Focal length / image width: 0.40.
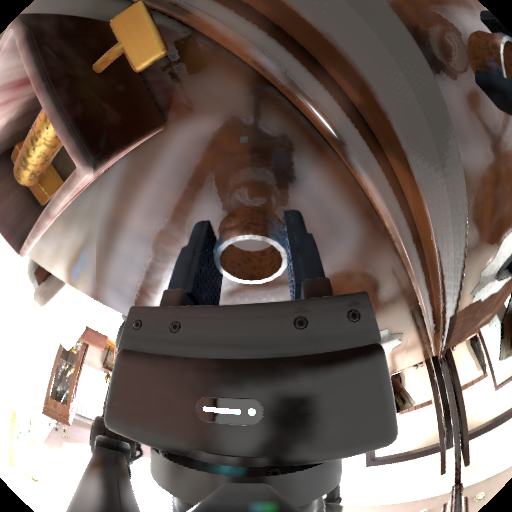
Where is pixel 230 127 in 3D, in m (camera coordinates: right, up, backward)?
(-0.015, 0.078, -0.106)

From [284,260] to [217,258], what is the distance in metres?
0.040

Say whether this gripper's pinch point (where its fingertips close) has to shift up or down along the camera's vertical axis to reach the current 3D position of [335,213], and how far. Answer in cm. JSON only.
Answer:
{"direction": "up", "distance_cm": 2.2}

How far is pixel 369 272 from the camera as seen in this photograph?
0.205m

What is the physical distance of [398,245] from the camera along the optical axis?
14.0cm

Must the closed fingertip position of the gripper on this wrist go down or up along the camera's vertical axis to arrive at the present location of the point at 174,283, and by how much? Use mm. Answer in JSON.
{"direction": "down", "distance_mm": 24}

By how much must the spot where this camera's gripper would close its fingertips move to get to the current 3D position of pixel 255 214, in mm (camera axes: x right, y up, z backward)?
(3, 13, 13)

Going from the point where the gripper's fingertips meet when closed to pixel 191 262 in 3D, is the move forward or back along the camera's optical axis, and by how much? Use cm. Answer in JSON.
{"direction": "back", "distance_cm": 3.5}

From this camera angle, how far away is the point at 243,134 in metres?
0.110

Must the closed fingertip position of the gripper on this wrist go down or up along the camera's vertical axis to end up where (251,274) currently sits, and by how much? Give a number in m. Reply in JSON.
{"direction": "down", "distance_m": 0.024}

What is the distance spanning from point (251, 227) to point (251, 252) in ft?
0.158

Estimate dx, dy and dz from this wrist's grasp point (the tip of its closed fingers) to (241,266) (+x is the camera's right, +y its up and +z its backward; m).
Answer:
(-0.007, -0.019, -0.011)

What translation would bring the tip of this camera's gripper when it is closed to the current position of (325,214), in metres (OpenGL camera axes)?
(0.058, 0.021, -0.022)

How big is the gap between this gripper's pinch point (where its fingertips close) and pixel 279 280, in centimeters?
9.5

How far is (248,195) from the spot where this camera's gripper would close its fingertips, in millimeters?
34

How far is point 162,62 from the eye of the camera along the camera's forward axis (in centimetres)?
7.1

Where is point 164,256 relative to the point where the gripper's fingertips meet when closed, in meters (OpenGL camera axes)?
(-0.087, -0.012, -0.058)

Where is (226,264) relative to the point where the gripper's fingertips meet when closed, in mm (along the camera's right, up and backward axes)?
(-16, -17, -2)

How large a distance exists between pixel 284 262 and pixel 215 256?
0.135 feet

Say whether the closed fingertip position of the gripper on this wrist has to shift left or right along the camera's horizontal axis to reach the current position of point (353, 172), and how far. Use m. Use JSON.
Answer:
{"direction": "right", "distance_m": 0.061}
